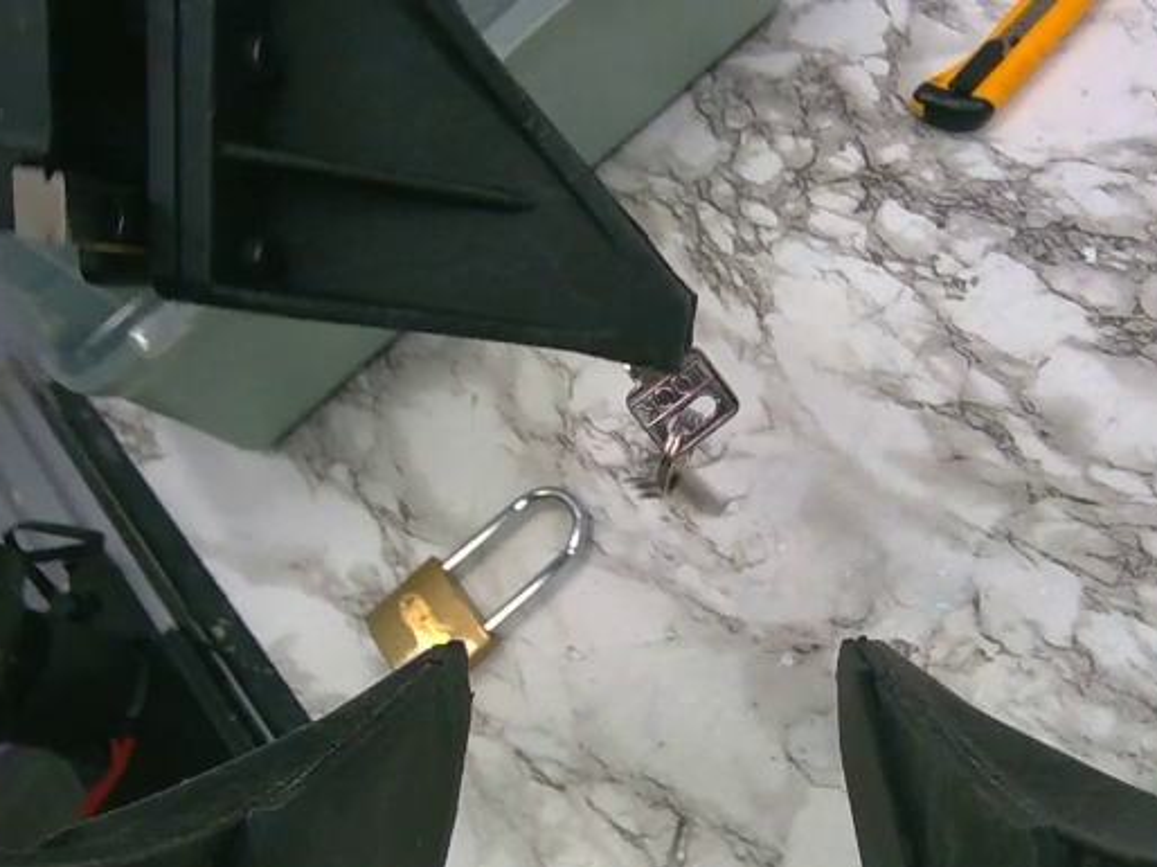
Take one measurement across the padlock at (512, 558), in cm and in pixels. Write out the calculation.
Real size ≈ 11.2 cm
Opposite edges: (393, 663), (577, 501)
Size in pixels = √((577 - 393)² + (663 - 501)²) = 245 px
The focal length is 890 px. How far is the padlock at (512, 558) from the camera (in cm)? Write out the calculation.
Depth = focal length · real size / size in pixels = 890 · 11.2 / 245 = 40.7 cm
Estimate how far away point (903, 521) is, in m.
0.37
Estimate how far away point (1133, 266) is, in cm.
37.9
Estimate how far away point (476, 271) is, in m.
0.15
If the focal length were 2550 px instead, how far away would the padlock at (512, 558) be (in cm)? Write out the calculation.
Depth = focal length · real size / size in pixels = 2550 · 11.2 / 245 = 116.6 cm
